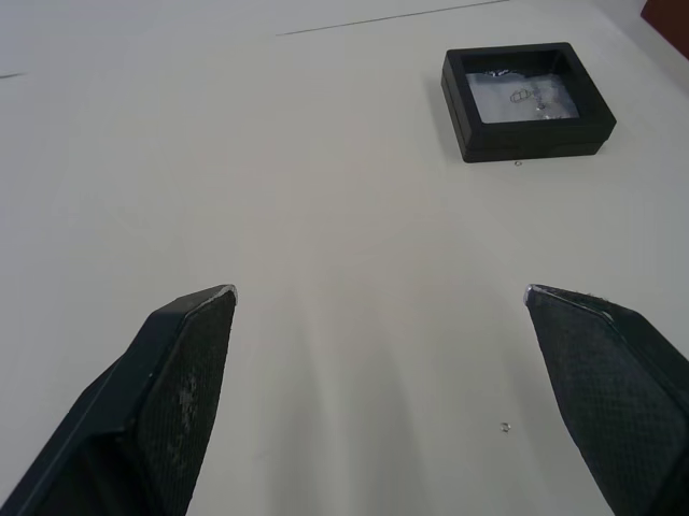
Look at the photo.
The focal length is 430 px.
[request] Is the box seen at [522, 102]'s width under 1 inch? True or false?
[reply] False
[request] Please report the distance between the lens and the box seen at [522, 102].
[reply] Approximately 0.221 meters
